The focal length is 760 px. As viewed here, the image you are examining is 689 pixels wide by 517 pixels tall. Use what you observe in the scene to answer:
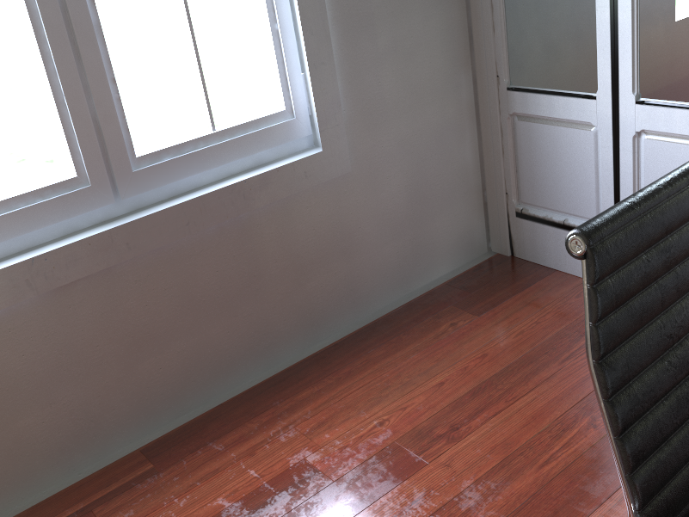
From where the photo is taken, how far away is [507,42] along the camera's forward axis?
2.81 metres

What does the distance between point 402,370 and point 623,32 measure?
51.8 inches

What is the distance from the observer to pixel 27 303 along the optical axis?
2143mm

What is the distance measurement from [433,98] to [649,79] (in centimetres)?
80

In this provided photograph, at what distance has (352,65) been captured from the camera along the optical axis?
8.58 ft

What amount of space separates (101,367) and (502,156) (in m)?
1.71

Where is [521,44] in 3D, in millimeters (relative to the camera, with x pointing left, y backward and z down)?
(-653, -2761, -789)

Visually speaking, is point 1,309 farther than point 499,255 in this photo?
No

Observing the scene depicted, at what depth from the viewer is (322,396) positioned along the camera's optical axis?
250 cm

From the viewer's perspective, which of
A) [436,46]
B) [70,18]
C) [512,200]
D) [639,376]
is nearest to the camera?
[639,376]

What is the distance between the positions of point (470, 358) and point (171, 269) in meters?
1.02

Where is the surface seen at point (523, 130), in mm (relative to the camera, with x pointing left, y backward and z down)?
(-691, -2907, -495)

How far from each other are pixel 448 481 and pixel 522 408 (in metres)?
0.37

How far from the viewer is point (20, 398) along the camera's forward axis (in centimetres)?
220

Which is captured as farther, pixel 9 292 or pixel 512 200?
pixel 512 200

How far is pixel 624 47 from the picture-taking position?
242cm

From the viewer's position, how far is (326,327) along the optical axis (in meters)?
2.84

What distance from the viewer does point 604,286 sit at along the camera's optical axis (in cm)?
97

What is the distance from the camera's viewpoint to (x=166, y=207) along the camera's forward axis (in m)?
2.33

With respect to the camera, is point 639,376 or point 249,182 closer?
point 639,376

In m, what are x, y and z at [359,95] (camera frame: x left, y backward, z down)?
(-0.05, -2.67, -0.57)

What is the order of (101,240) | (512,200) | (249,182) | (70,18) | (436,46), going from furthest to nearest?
(512,200)
(436,46)
(249,182)
(101,240)
(70,18)

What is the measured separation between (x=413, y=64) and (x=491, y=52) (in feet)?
1.05
